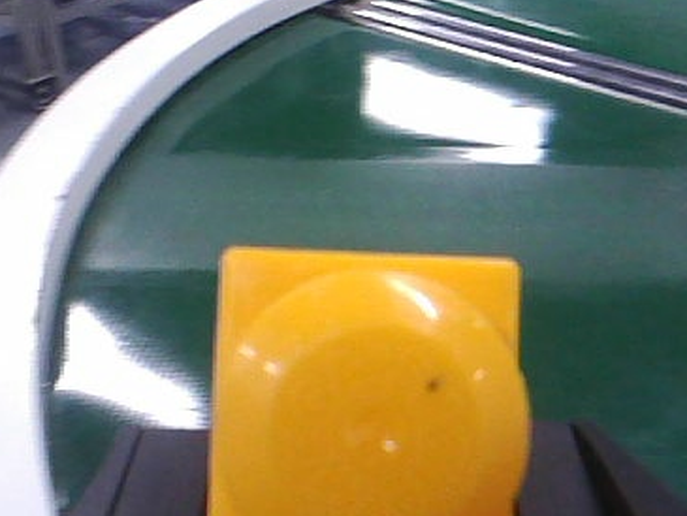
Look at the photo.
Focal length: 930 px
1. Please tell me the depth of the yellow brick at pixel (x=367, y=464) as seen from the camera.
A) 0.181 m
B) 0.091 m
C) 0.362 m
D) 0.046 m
B)
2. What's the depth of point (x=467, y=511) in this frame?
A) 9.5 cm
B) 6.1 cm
A)
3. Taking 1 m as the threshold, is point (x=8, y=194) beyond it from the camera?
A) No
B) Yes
A)
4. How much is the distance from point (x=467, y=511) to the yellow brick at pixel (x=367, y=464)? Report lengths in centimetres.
1.2 cm.
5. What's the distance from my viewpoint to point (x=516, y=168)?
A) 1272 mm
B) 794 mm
B)
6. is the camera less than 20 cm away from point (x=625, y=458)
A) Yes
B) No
A)
